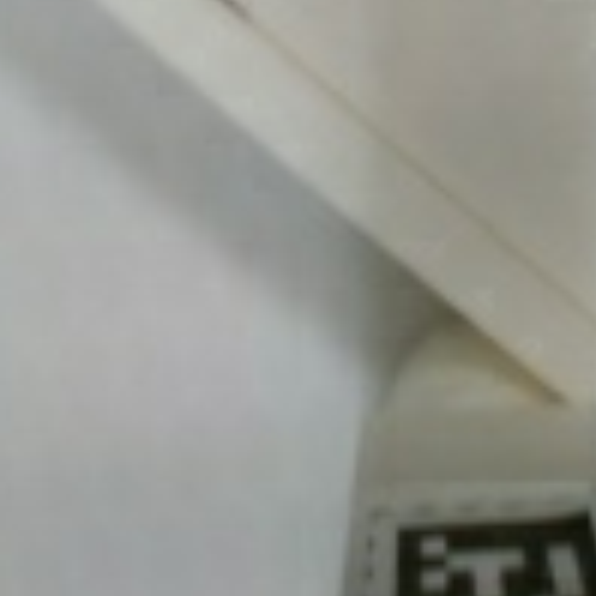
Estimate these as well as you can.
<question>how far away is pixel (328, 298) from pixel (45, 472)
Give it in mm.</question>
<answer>About 46 mm, straight-line.</answer>
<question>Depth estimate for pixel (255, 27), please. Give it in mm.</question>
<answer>The camera is 117 mm from pixel (255, 27).</answer>
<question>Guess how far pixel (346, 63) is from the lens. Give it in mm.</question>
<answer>116 mm from the camera.</answer>
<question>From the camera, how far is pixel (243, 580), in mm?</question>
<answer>Somewhere near 152 mm.</answer>
